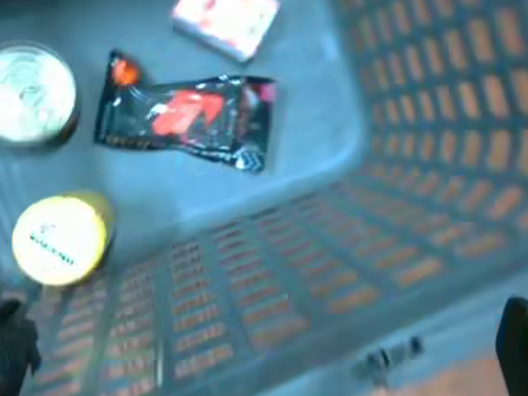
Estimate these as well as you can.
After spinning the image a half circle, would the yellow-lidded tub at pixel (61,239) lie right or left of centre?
Right
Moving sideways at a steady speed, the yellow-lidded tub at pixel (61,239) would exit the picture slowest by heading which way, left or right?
Right
